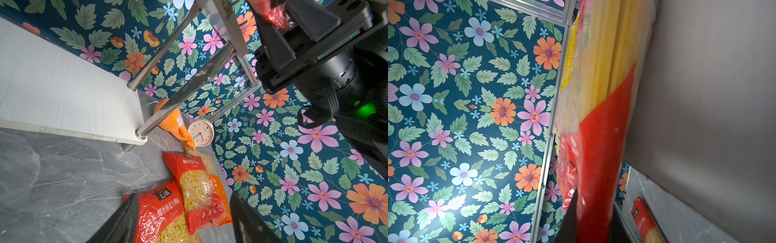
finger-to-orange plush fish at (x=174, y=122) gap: 16in
